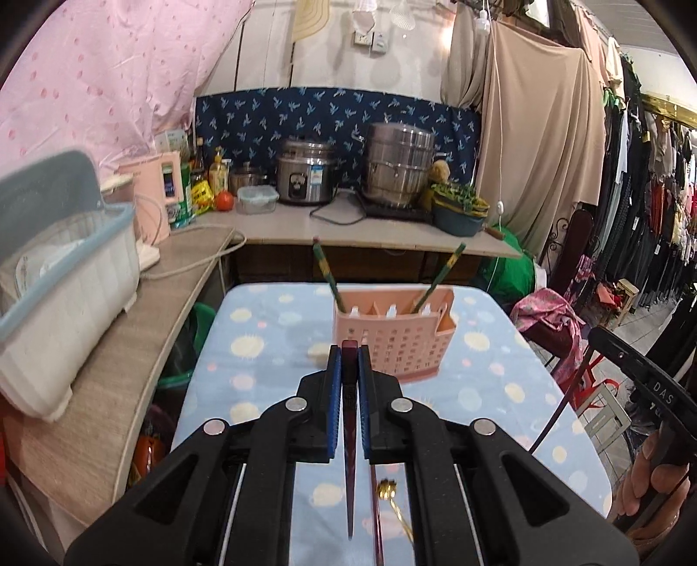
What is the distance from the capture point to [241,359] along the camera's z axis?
417mm

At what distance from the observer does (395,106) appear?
1.065 metres

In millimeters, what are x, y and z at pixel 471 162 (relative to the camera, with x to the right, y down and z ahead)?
(613, -605, 1152)

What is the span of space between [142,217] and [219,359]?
45.8 centimetres

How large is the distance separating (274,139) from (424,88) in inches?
32.98

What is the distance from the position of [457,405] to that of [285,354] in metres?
0.299

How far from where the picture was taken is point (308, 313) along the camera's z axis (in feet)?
1.784

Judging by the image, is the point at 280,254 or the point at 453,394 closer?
the point at 453,394

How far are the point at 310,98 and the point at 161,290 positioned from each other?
3.424ft

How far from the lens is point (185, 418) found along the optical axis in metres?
0.301

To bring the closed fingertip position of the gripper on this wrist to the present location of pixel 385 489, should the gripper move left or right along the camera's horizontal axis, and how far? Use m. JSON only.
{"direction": "right", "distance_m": 0.044}

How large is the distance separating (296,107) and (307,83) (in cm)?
18.3

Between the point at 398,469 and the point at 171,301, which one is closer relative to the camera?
the point at 398,469

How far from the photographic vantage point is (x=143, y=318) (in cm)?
36.9

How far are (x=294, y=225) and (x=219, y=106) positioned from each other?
0.786 meters

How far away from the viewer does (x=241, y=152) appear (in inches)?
44.27

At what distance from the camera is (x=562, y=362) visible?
958mm

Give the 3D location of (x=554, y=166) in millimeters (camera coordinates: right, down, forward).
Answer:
(1100, -624, 1022)

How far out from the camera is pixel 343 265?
937 millimetres

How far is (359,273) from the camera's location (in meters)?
0.965

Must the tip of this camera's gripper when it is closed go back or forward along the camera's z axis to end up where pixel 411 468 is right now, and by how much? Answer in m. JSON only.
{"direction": "back", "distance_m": 0.073}

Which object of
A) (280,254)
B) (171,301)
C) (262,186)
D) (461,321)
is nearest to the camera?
(171,301)

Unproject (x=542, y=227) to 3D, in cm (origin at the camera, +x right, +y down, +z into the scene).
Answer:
(109.8, -31.0, 121.6)

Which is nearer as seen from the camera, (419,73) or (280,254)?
(280,254)

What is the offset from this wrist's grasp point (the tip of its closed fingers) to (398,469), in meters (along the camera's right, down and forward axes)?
(0.065, 0.208, 0.152)

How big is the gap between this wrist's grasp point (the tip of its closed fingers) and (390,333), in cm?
22.3

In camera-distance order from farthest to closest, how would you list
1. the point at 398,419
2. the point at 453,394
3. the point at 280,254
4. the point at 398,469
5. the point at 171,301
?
the point at 280,254, the point at 171,301, the point at 453,394, the point at 398,469, the point at 398,419
